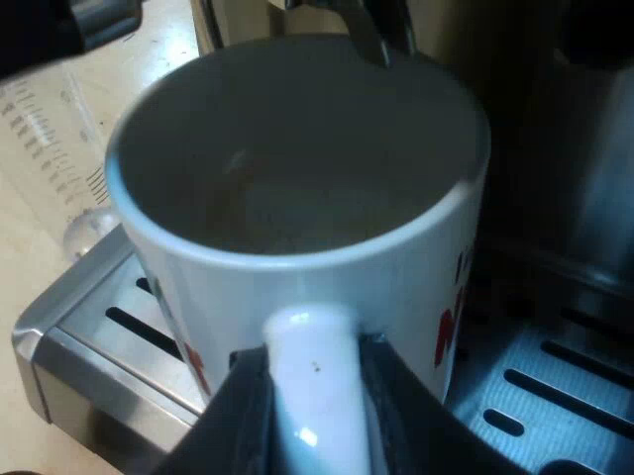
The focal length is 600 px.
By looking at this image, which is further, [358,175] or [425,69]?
[358,175]

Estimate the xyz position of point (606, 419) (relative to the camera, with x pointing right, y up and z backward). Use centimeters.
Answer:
(8.5, -5.2, -18.5)

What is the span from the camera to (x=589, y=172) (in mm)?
182

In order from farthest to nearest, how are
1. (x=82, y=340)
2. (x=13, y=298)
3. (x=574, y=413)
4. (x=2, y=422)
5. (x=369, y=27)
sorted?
1. (x=13, y=298)
2. (x=2, y=422)
3. (x=82, y=340)
4. (x=574, y=413)
5. (x=369, y=27)

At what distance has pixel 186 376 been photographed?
205 mm

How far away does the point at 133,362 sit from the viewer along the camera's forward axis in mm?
212

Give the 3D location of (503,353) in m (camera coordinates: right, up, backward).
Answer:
(0.059, -0.035, -0.202)

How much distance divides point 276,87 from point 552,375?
125mm

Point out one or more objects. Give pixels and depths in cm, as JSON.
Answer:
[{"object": "metal spout", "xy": [365, 35], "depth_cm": 14.1}, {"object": "slotted drip tray", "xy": [89, 327], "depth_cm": 22.2}]

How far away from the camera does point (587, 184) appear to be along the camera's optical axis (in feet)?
0.608

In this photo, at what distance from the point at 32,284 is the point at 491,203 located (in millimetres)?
234

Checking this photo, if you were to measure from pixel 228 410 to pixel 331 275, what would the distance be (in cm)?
3.9

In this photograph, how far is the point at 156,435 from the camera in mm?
196

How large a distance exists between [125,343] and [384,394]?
0.150 meters

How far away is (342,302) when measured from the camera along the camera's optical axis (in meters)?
0.122

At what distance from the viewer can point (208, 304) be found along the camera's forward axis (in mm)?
130

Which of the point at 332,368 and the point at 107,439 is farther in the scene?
the point at 107,439

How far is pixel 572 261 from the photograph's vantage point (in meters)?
0.211
